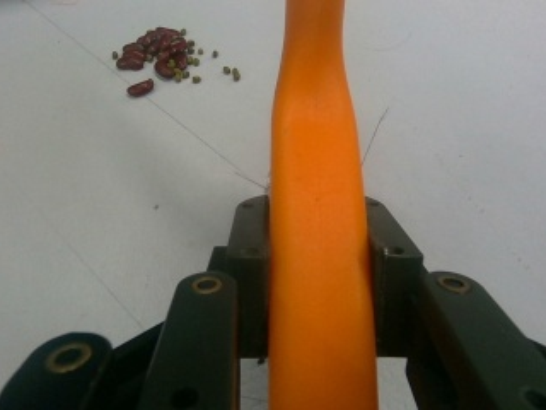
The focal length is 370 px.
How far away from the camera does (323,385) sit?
0.233 ft

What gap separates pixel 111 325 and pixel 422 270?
0.147 meters

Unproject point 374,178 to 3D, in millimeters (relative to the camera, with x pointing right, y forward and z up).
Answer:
(58, 211, 15)

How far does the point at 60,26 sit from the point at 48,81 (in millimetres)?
57

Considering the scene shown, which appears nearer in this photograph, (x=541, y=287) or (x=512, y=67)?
(x=541, y=287)

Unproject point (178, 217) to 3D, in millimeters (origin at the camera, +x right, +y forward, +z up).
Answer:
(-50, 197, -7)

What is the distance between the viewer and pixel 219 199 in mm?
204

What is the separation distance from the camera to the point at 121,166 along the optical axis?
213 millimetres

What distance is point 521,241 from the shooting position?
193 mm

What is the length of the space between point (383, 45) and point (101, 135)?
0.203 m

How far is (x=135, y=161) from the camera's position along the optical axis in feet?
0.705

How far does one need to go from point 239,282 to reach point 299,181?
2.9 centimetres

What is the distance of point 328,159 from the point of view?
92 mm

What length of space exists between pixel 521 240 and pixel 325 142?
0.158 metres

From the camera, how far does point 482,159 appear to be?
219mm

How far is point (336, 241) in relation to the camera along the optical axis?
83 millimetres

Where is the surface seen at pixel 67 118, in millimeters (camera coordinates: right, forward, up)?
(-128, 230, 54)

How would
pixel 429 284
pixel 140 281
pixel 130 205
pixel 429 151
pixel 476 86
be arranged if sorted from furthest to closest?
1. pixel 476 86
2. pixel 429 151
3. pixel 130 205
4. pixel 140 281
5. pixel 429 284

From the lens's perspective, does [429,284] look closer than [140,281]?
Yes

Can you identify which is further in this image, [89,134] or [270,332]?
[89,134]

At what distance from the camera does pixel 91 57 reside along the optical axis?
0.257 meters

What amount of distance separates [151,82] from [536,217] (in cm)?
24.2

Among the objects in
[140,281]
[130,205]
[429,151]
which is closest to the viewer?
[140,281]
